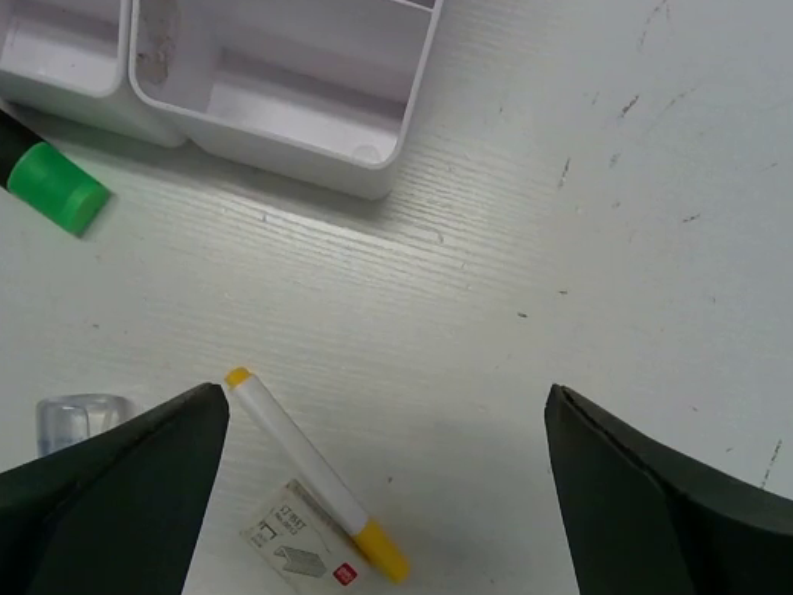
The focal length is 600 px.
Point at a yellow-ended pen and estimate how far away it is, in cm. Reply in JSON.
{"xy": [304, 470], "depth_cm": 27.5}
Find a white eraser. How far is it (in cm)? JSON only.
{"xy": [295, 556], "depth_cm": 26.4}
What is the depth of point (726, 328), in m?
0.28
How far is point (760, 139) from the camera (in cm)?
28.3
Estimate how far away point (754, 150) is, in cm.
28.3
